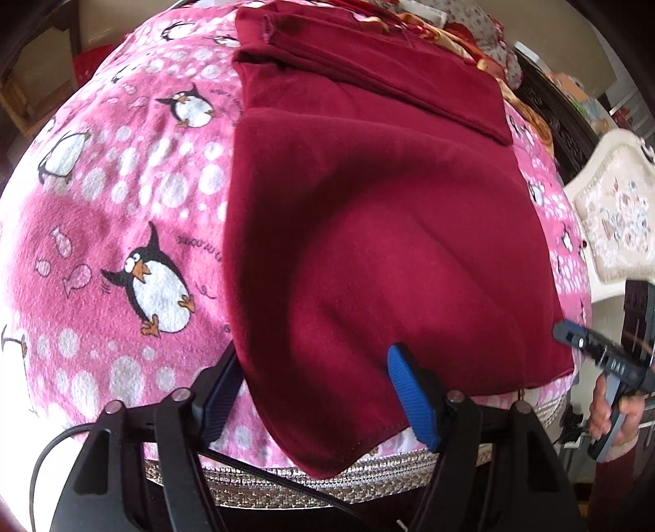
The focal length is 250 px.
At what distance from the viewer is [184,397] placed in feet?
0.226

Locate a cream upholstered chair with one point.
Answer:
(614, 229)

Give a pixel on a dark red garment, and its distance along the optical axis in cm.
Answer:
(369,229), 14.4 cm

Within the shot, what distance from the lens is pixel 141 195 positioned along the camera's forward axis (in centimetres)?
11.7

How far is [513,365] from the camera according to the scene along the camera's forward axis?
13.6cm

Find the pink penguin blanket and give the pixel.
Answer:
(102, 205)

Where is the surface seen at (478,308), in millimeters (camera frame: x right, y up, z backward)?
(108, -19, -142)

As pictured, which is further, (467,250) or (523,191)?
(523,191)

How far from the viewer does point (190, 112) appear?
13.8 centimetres

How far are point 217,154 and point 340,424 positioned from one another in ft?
0.561

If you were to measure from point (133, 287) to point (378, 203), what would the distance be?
0.150 m

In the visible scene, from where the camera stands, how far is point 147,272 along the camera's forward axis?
107mm

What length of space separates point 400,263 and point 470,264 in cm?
7.1

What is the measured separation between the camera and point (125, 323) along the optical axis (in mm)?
95

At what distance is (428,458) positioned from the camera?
0.126 meters

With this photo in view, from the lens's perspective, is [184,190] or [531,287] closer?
[184,190]

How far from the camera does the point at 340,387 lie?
0.367ft

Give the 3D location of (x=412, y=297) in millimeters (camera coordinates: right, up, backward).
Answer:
(55, -10, -137)

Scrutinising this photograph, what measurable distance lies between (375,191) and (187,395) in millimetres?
149

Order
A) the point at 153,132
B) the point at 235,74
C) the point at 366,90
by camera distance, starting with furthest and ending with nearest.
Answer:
the point at 366,90 > the point at 235,74 > the point at 153,132
